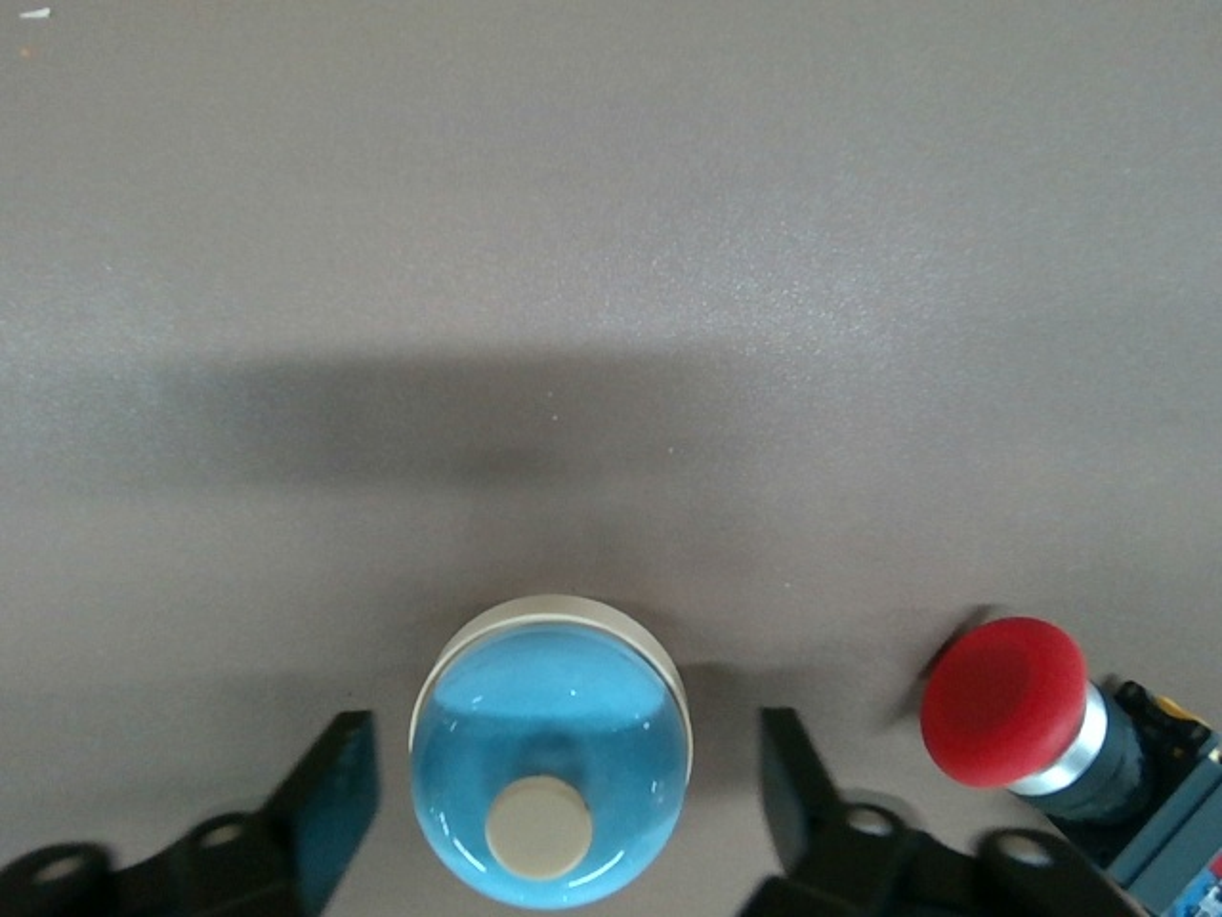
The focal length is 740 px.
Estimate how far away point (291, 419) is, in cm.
16.6
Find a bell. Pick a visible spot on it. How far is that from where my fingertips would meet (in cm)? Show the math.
Where the fingertips would meet: pixel (566, 730), depth ≈ 16.4 cm
Bell: pixel (550, 751), depth ≈ 14.0 cm
Forward = object depth − fingertip depth = 14.0 − 16.4 = -2.4 cm
Right of the fingertips ≈ -0.1 cm
Down from the fingertips ≈ -0.5 cm
Distance = √(forward² + right² + down²) = √((-2.4)² + (-0.1)² + (-0.5)²) = 2.5 cm
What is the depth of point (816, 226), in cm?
16.1
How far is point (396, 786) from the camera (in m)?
0.177
